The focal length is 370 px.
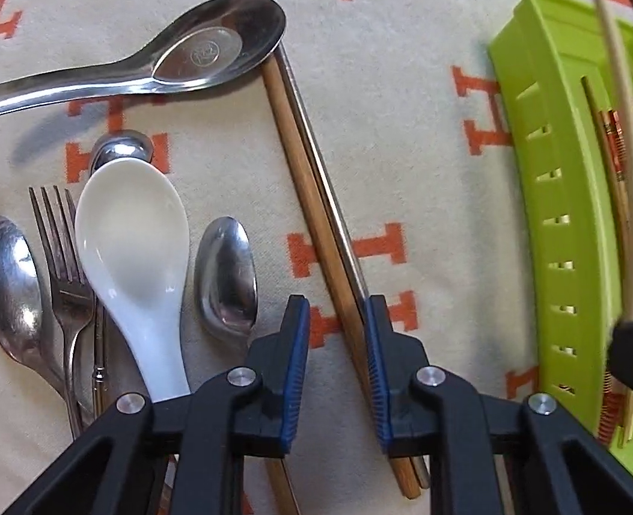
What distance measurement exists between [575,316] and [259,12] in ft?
0.604

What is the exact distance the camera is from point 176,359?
0.413 ft

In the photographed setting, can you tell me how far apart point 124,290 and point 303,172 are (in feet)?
0.260

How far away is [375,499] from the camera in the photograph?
14.6cm

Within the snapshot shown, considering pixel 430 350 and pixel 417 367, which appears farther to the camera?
pixel 430 350

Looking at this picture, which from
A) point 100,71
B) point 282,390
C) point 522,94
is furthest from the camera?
point 522,94

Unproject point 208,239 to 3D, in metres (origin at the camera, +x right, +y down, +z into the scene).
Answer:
(-0.039, -0.006, 0.131)

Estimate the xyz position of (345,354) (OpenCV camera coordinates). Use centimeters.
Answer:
(1.1, 3.9, 14.3)

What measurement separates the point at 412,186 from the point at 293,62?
7.2 centimetres

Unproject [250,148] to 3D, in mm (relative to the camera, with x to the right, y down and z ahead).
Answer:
(-25, -41, 135)

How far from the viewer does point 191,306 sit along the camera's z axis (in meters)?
0.133

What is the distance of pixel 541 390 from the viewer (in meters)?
0.159

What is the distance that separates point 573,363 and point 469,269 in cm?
6.9

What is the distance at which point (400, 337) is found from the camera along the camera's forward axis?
9.8 cm

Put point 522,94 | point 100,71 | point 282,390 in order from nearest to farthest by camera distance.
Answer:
point 282,390 < point 100,71 < point 522,94

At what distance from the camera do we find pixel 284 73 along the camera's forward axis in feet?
0.439

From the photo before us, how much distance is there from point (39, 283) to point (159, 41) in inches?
4.29

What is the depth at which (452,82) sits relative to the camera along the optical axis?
15.1 cm

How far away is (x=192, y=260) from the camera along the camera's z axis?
133 millimetres

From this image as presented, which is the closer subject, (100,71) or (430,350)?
(100,71)

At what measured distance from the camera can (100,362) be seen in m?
0.123

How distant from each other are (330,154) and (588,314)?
0.128 metres
